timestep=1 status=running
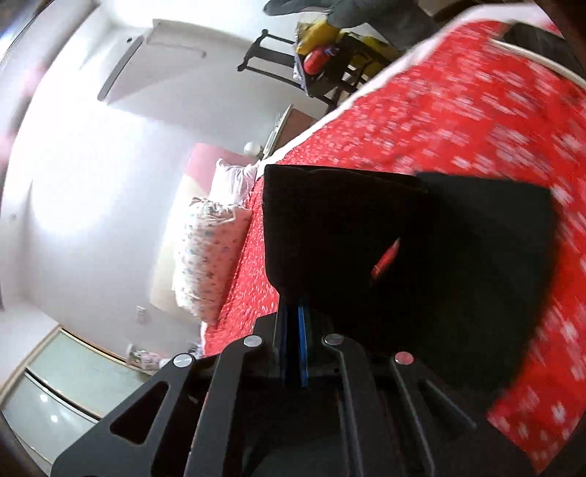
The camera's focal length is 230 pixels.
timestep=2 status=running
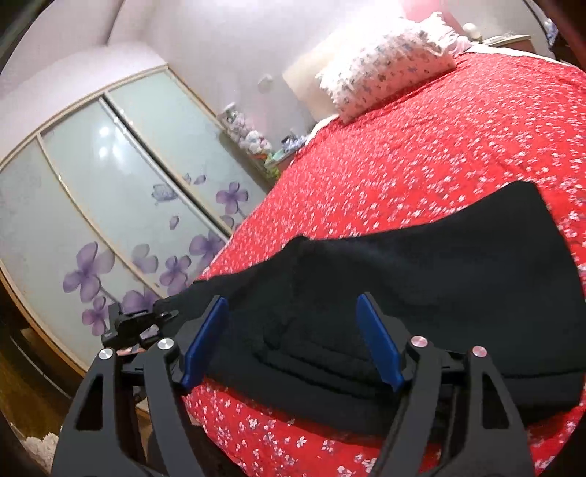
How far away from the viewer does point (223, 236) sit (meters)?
2.03

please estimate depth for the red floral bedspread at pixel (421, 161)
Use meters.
0.36

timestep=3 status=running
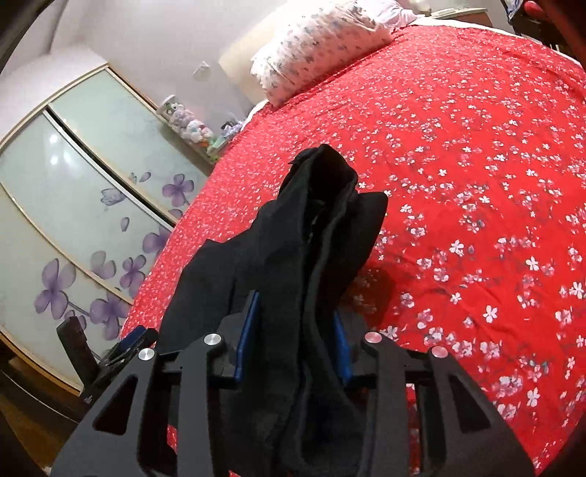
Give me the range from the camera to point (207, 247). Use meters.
0.36

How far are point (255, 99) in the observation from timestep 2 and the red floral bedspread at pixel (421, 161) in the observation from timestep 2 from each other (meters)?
2.13

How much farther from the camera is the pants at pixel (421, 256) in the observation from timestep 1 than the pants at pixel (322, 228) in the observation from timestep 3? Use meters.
0.05

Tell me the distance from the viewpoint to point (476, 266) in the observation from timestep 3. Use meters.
0.11

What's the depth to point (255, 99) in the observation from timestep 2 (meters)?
1.95

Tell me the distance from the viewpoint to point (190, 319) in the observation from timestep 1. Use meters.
2.04

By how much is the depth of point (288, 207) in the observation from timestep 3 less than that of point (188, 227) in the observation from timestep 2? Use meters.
1.70

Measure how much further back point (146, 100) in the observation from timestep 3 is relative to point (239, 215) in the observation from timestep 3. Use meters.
1.32

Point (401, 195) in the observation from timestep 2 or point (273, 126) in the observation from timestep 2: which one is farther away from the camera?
point (273, 126) in the observation from timestep 2

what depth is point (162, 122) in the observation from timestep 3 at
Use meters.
1.96

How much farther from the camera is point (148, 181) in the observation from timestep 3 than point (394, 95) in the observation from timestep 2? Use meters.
0.91

